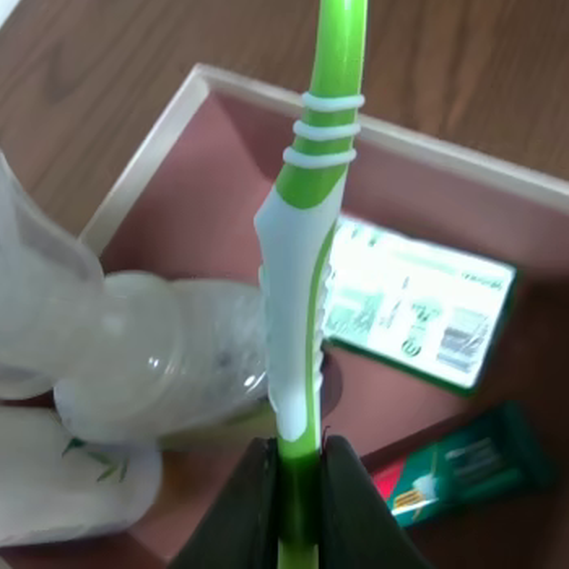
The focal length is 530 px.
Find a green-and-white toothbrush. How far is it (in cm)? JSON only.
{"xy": [295, 220], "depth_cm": 7.9}
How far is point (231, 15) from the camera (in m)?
0.344
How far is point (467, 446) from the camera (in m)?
0.209
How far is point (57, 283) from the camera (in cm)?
10.7
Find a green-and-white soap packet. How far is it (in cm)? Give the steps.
Position in the image: (418, 293)
Opposite edges: (392, 361), (428, 243)
Size in the image = sqrt((428 - 392)^2 + (361 - 243)^2) = 123 px
Physical size ≈ 5.1 cm
Depth = focal length * physical size / size in the image = 530 * 5.1 / 123 = 22.0 cm
